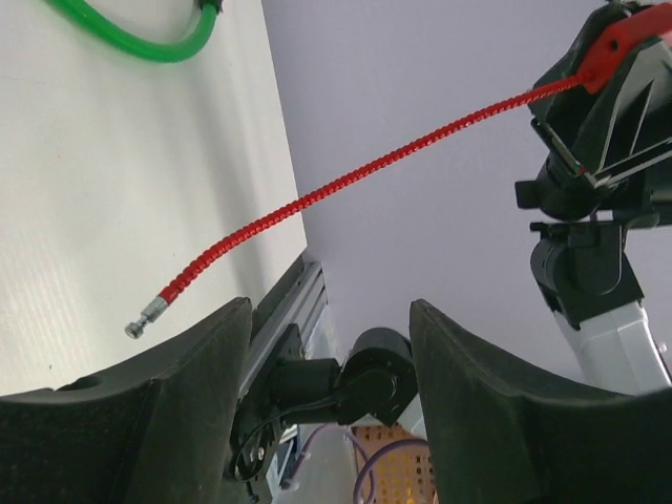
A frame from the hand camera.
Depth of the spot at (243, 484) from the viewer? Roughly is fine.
32cm

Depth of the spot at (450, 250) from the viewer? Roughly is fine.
67cm

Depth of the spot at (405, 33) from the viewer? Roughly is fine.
59cm

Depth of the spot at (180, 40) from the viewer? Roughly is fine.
32cm

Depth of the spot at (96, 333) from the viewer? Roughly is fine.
20cm

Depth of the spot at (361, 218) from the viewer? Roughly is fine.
68cm

